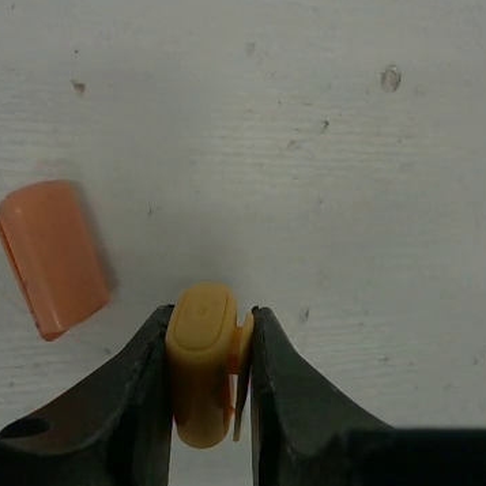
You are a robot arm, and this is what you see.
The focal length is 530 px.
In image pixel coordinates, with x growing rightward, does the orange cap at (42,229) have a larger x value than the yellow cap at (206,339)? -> no
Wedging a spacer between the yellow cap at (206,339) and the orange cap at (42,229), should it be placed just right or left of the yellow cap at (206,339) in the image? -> left
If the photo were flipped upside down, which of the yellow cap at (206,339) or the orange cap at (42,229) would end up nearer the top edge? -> the yellow cap
